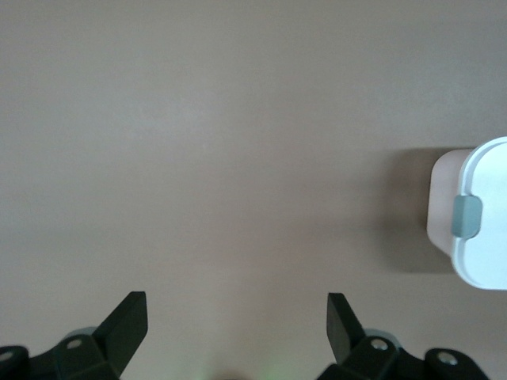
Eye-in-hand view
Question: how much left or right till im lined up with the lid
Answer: I'd say 34 centimetres right.

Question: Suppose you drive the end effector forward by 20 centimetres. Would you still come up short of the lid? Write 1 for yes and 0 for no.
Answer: 1

